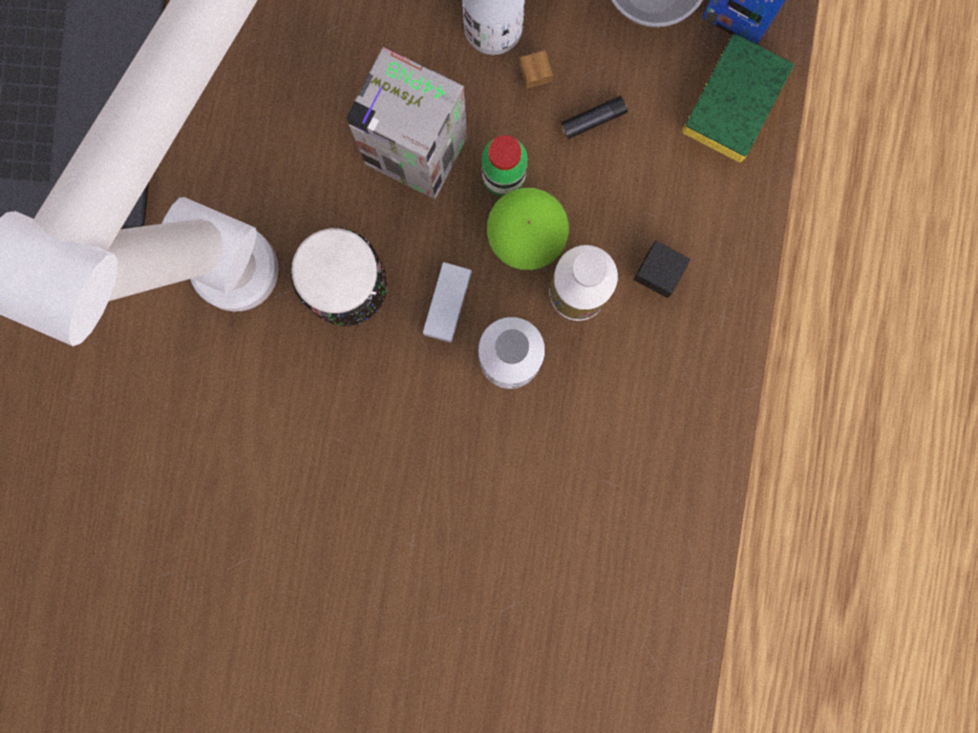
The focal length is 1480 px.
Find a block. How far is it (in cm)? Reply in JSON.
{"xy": [536, 69], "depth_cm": 143.6}
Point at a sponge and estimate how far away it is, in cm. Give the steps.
Pixel: (737, 97)
Endpoints: (712, 147), (763, 48)
Size in pixels = √((763 − 712)² + (147 − 48)²) = 111 px
Actual size ≈ 10.8 cm
Depth = focal length × actual size / size in pixels = 1480 × 10.8 / 111 = 144.0 cm
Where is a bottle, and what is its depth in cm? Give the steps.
Pixel: (583, 282)
Endpoints: (555, 269), (609, 296)
Size in pixels = √((609 − 555)² + (296 − 269)²) = 60 px
Actual size ≈ 5.3 cm
Depth = focal length × actual size / size in pixels = 1480 × 5.3 / 60 = 130.7 cm
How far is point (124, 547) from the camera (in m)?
1.432
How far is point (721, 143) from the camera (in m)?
1.425
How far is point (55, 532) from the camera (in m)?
1.433
